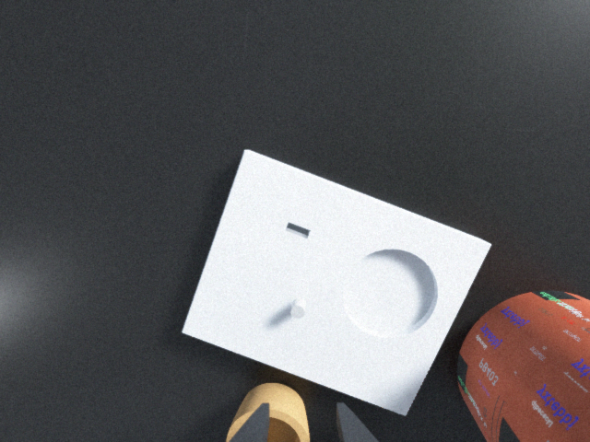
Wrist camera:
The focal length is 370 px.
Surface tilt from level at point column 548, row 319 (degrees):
88°
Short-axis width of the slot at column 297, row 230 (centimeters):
0.5 centimetres
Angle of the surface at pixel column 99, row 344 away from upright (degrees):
90°
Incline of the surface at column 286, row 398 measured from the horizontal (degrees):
83°
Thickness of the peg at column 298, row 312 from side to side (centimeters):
0.7 centimetres
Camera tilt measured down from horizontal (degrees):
80°
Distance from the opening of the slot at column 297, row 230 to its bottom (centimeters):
0.8 centimetres
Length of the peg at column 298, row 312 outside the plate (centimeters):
0.9 centimetres
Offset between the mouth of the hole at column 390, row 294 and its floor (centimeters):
0.5 centimetres
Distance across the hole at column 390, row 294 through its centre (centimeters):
4.6 centimetres
